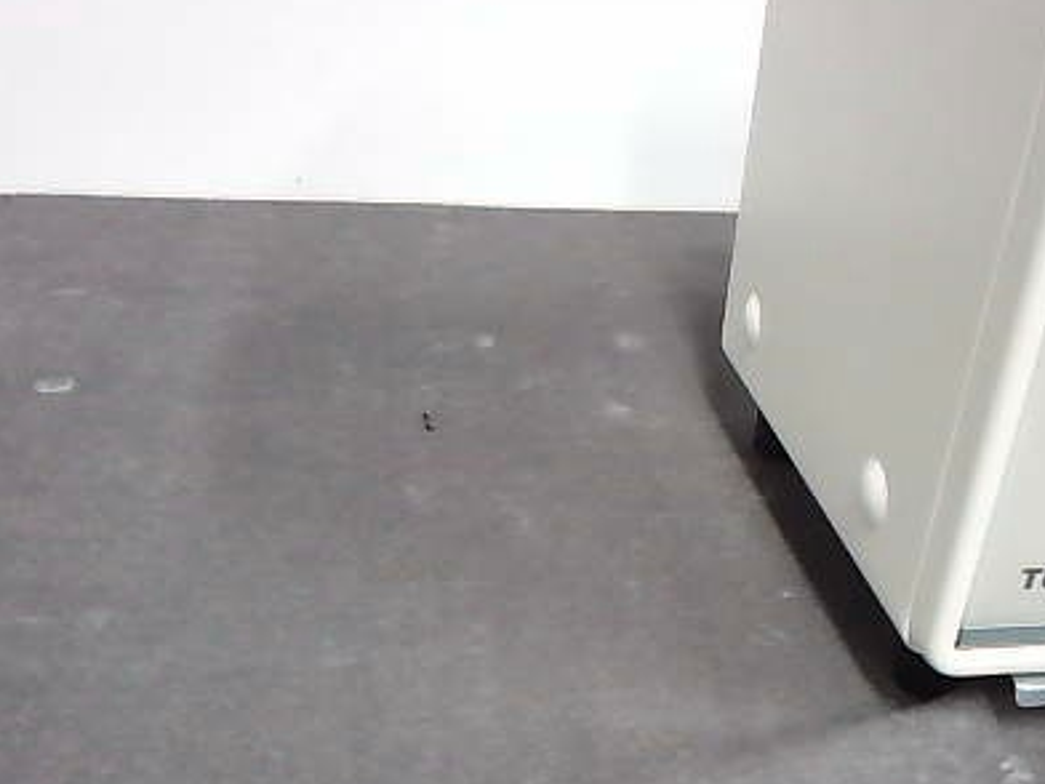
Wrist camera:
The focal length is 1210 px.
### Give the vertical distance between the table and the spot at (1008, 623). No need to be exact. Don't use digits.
Four centimetres.

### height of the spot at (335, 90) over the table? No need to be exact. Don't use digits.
Six centimetres.

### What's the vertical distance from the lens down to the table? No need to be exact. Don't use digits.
Twenty-one centimetres.

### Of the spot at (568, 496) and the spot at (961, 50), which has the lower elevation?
The spot at (568, 496).

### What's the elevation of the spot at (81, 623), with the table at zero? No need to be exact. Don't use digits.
Zero centimetres.

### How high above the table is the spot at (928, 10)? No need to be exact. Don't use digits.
Seventeen centimetres.

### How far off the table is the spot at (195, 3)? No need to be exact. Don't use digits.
Ten centimetres.

